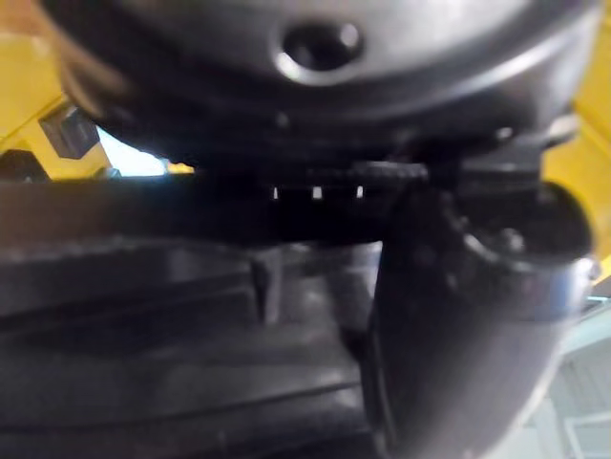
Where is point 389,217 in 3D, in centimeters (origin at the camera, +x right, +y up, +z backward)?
(1.6, 0.6, -6.4)

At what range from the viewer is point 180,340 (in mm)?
69

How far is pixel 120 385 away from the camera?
7.0cm

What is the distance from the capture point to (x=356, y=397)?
0.080 meters

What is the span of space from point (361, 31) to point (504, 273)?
42 millimetres

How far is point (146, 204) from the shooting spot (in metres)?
0.061

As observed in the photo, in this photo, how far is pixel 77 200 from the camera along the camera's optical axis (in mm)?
61

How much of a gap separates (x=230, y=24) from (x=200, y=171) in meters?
0.030

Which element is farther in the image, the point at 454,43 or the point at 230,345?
the point at 230,345

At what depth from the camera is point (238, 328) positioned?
71 millimetres

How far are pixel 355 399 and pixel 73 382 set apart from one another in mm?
71

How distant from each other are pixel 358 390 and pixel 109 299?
6.6 cm

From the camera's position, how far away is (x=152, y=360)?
0.228 ft

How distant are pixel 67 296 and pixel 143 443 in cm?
4.4

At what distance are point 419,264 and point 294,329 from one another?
37 mm

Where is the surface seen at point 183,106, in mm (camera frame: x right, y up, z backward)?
(-22, 22, -47)

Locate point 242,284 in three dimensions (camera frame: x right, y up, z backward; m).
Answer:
(-0.018, -0.009, -0.066)

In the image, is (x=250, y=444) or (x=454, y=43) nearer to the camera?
(x=454, y=43)

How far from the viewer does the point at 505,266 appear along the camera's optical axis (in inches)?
1.63

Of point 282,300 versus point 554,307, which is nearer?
point 554,307

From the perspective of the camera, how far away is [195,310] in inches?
2.64
